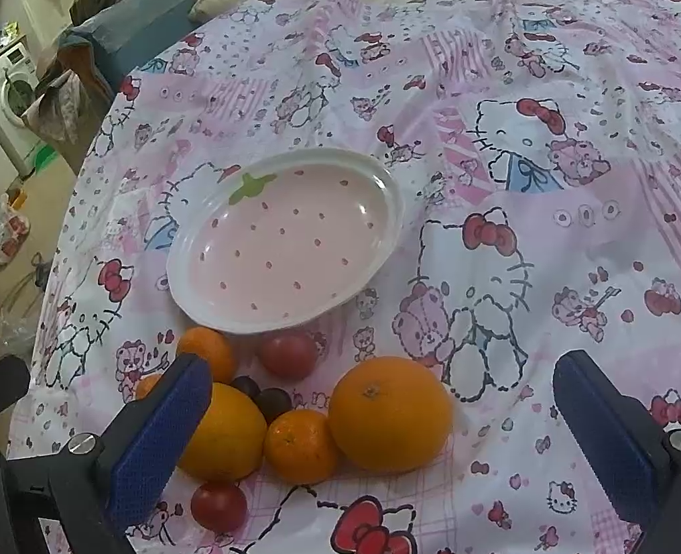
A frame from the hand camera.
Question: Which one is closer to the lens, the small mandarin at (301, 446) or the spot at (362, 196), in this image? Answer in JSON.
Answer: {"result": "small mandarin at (301, 446)"}

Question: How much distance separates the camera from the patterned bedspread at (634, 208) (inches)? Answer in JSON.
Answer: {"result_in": 9.9}

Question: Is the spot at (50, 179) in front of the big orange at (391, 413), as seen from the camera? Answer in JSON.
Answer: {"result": false}

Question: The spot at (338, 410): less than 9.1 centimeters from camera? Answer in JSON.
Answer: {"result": false}

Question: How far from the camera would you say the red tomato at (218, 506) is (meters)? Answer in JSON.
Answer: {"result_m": 0.200}

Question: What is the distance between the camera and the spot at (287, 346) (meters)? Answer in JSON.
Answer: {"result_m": 0.254}

